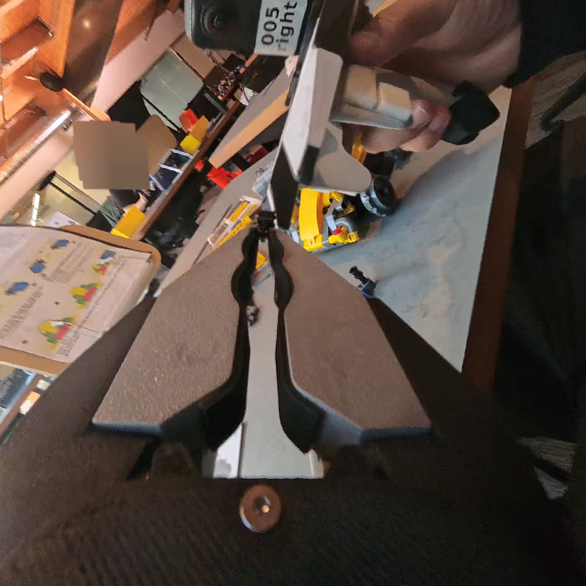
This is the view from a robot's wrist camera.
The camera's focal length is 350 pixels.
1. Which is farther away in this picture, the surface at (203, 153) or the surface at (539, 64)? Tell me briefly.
The surface at (203, 153) is deeper.
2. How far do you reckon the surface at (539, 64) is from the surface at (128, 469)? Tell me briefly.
My estimate is 30.5 centimeters.
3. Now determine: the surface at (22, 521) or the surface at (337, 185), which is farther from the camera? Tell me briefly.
The more distant is the surface at (337, 185).
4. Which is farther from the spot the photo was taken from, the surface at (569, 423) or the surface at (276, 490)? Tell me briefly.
Farther: the surface at (569, 423)
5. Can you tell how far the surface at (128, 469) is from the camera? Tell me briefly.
Close to 5.9 centimeters.
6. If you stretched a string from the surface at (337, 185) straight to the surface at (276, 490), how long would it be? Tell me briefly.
About 17.5 centimeters apart.
